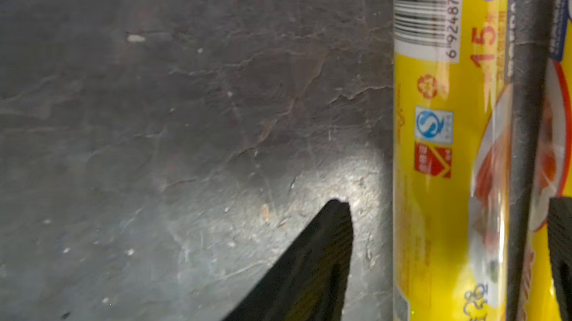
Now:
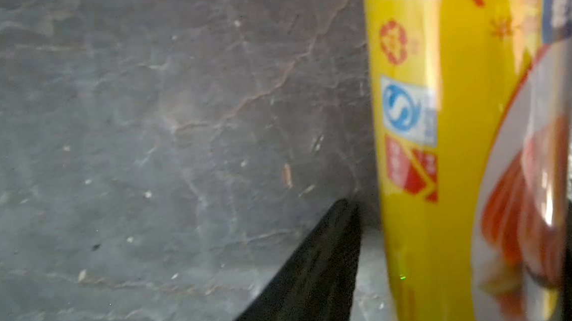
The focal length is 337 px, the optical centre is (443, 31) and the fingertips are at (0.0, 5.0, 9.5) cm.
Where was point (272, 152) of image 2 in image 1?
[253, 195]
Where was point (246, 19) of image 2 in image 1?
[238, 90]
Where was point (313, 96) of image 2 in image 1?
[290, 145]
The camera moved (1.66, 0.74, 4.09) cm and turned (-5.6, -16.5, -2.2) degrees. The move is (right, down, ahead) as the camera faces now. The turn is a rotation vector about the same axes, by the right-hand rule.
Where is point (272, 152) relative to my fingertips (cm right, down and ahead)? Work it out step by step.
Match in image 1: (253, 195)
Lens distortion: small
Without the rotation = (253, 195) rotated by (5.6, 16.5, 2.2) degrees = (366, 137)
Shift in x = 366 - 272 = 94 px
Pixels from centre = 366 - 443 = -77 px
Depth = (focal length · move right - pixels from centre · move ahead) / shift = (337 · 1.66 - (-77) · 4.09) / 94 = (559.42 - (-314.93)) / 94 = 874.35 / 94 = 9.3 cm
Right of the camera ≈ -4.7 cm
Down from the camera ≈ 3.1 cm
From the fingertips = (right, down, depth) - fingertips = (-4.7, 3.1, 9.3) - (0.0, 5.0, 9.5) = (-4.7, -1.9, -0.2) cm
Would closing now pinch that exact spot? no
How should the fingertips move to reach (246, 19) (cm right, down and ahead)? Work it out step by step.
Match in image 1: (238, 90)
Lens distortion: small
Without the rotation = (238, 90) rotated by (5.6, 16.5, 2.2) degrees = (354, 46)
Shift in x = 354 - 246 = 108 px
Pixels from centre = 354 - 443 = -89 px
Depth = (focal length · move right - pixels from centre · move ahead) / shift = (337 · 1.66 - (-89) · 4.09) / 108 = (559.42 - (-364.01)) / 108 = 923.43 / 108 = 8.6 cm
Right of the camera = (x - centre x) · depth / focal length = (246 - 443) · 8.6 / 337 = -5.0 cm
Down from the camera = (y - centre y) · depth / focal length = (19 - 31) · 8.6 / 337 = -0.3 cm
From the fingertips = (right, down, depth) - fingertips = (-5.0, -0.3, 8.6) - (0.0, 5.0, 9.5) = (-5.0, -5.3, -0.9) cm
Would closing now pinch that exact spot? no
